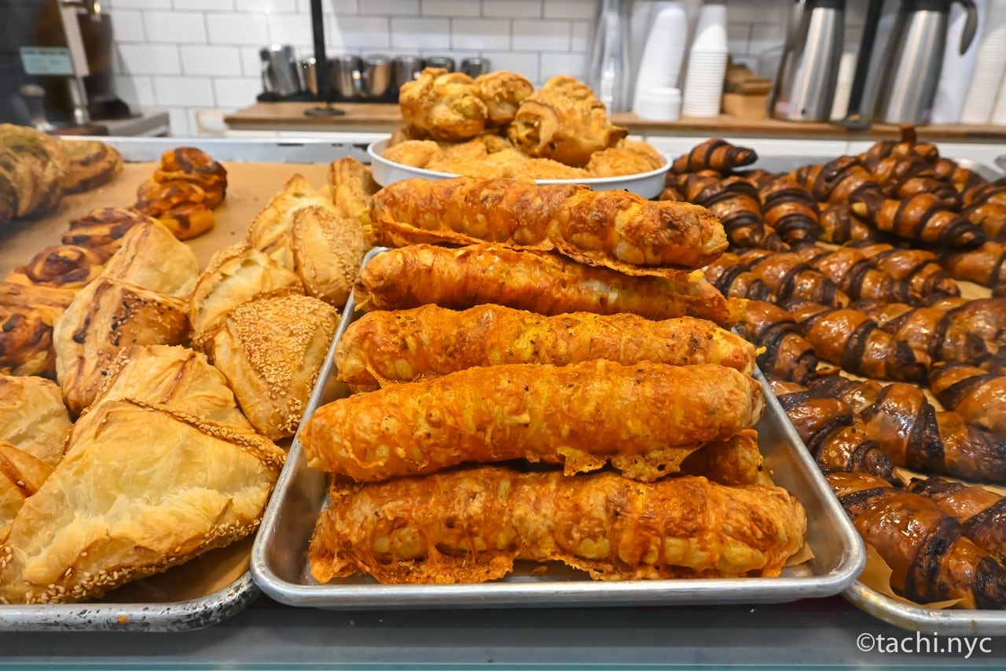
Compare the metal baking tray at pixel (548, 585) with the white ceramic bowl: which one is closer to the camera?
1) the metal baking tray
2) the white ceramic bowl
1
